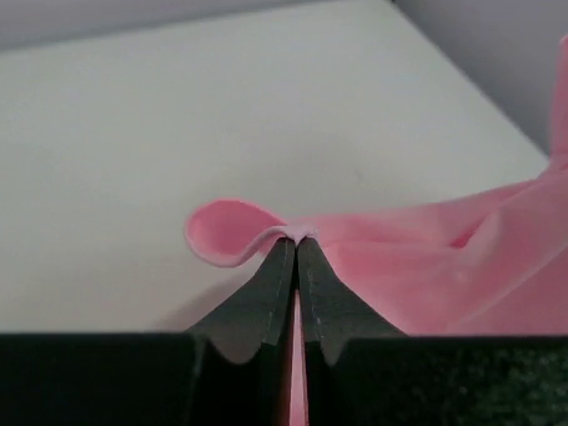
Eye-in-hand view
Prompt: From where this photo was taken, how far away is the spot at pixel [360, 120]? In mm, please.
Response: About 590 millimeters

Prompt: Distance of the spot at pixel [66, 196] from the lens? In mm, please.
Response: About 435 millimeters

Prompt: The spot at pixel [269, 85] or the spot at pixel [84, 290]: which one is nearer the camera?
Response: The spot at pixel [84, 290]

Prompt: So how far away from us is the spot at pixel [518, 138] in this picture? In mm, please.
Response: About 661 millimeters

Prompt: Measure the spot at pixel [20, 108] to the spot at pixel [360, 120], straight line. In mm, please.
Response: About 366 millimeters

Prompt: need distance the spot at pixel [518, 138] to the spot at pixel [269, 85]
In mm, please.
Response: About 356 millimeters

